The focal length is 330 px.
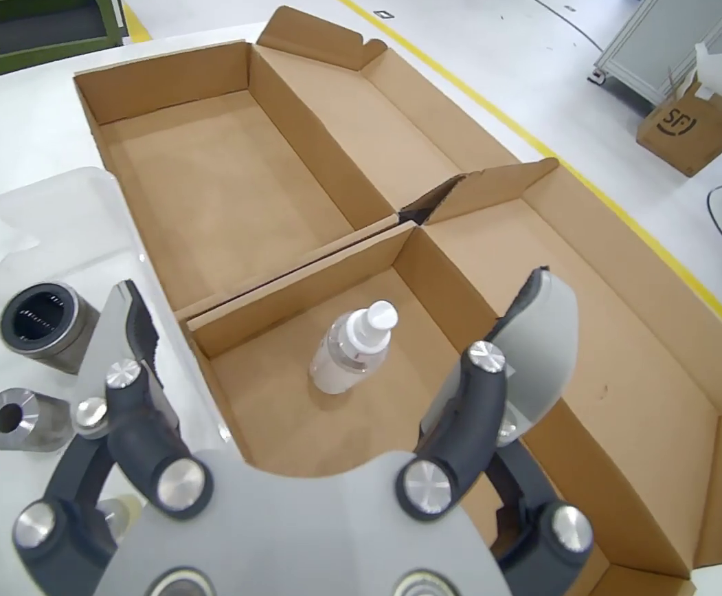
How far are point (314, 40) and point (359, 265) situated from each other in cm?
35.7

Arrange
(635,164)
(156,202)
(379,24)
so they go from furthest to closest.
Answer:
1. (379,24)
2. (635,164)
3. (156,202)

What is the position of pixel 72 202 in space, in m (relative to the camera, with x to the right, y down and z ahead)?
(-0.223, -0.072, 0.217)

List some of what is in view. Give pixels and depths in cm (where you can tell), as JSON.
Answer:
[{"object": "steel bushing", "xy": [18, 422], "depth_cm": 19.1}, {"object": "dark-bored bearing sleeve", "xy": [49, 326]}, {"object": "white spray bottle", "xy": [354, 351], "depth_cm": 19.2}]

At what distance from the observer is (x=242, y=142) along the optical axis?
0.37 metres

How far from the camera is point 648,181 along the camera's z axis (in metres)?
1.72

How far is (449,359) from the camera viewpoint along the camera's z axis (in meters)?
0.32

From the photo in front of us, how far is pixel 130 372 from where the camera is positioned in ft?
0.26

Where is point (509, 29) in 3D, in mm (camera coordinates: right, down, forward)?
(1145, -2025, 2320)

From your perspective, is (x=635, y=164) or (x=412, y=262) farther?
(x=635, y=164)

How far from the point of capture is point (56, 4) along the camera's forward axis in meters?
0.67

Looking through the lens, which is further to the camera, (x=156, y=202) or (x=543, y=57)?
(x=543, y=57)

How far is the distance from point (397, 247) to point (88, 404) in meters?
0.27

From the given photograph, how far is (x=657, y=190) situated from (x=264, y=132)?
2132 mm

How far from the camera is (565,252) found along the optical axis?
388mm

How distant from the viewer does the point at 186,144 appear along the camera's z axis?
1.153 ft

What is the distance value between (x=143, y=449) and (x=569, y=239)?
1.501ft

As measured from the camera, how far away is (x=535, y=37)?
2.35 metres
